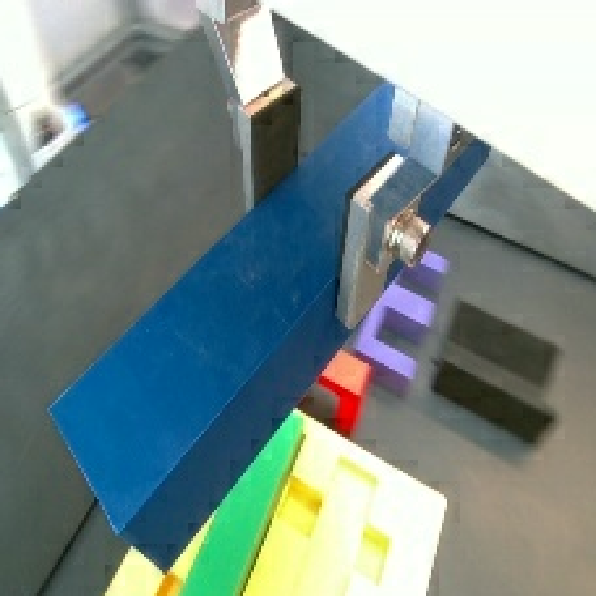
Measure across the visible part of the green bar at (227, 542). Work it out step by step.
Actual span ≈ 4.0 cm
Edges: (208, 534), (256, 555)
Span in pixels = √((256 − 208)² + (555 − 534)²) = 52 px
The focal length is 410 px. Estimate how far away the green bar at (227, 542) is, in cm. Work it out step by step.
Distance from the camera = focal length × actual span / span in pixels = 410 × 4.0 / 52 = 31.5 cm
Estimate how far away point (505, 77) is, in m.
0.060
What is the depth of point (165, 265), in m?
0.484
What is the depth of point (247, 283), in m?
0.145
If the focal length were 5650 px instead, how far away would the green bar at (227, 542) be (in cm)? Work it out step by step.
Distance from the camera = focal length × actual span / span in pixels = 5650 × 4.0 / 52 = 434.6 cm
